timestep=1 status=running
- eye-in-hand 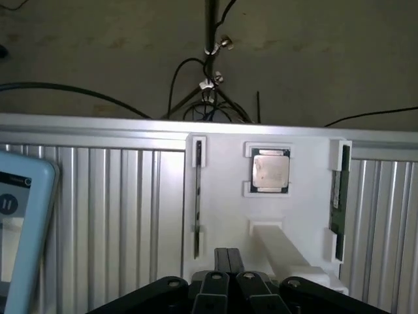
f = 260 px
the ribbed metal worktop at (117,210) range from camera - 32 cm
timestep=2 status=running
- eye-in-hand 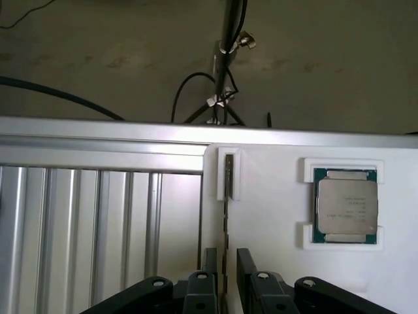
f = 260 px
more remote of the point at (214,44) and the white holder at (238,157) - The point at (214,44)
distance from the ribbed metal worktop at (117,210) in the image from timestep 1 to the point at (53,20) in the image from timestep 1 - 120 cm
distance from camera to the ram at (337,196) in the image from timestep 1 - 30 cm
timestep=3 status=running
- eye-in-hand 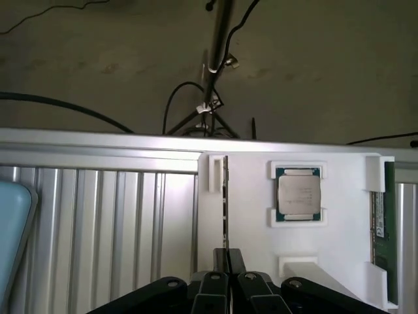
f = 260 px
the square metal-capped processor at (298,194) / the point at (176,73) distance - 101 cm
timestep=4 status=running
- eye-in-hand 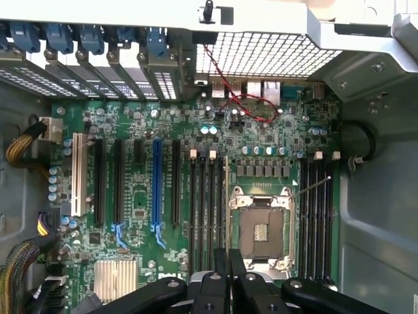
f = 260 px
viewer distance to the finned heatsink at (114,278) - 28 cm
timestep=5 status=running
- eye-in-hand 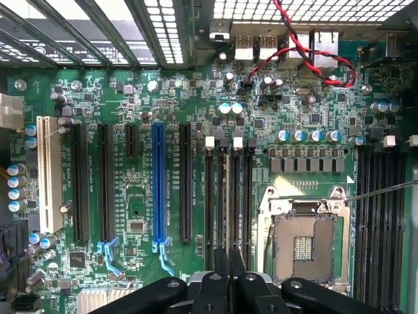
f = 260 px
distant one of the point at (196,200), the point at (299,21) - The point at (196,200)
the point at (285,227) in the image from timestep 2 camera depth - 19 cm
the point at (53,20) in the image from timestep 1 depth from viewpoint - 113 cm
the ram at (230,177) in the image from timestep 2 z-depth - 17 cm
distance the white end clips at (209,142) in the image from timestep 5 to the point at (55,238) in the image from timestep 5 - 14 cm
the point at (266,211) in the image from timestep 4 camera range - 29 cm
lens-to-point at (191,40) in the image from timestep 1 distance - 114 cm
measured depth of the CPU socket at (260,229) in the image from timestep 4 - 29 cm
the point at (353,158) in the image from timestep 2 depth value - 19 cm
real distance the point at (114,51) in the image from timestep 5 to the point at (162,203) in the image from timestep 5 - 12 cm
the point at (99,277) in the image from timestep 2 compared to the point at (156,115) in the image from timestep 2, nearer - The point at (99,277) in the image from timestep 2
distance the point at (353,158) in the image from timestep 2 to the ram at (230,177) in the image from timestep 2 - 9 cm
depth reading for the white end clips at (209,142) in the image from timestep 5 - 19 cm
